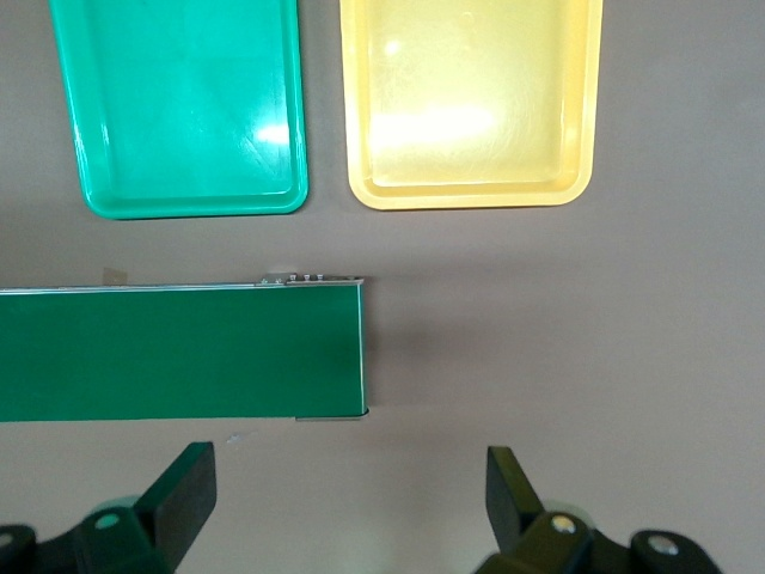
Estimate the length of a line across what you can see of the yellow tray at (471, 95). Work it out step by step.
Real span ≈ 26.5 cm
Opposite edges: (346, 104), (595, 104)
Span in the image = 595 - 346 = 249 px
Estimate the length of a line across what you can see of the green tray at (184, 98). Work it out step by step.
Real span ≈ 25.1 cm
Opposite edges: (70, 110), (301, 102)
Span in the image = √((301 - 70)² + (110 - 102)²) = 231 px
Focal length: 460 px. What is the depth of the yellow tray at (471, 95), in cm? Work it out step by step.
Distance = focal length · real span / span in the image = 460 · 26.5 / 249 = 49.0 cm
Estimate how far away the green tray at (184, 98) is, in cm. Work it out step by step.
Distance = focal length · real span / span in the image = 460 · 25.1 / 231 = 50.0 cm
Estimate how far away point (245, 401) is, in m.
0.514
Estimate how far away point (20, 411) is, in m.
0.518
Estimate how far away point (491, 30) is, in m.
0.494
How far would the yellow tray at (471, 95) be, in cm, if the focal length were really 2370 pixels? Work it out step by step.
Distance = focal length · real span / span in the image = 2370 · 26.5 / 249 = 252.2 cm
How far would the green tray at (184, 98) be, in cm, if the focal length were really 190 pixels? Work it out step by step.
Distance = focal length · real span / span in the image = 190 · 25.1 / 231 = 20.6 cm
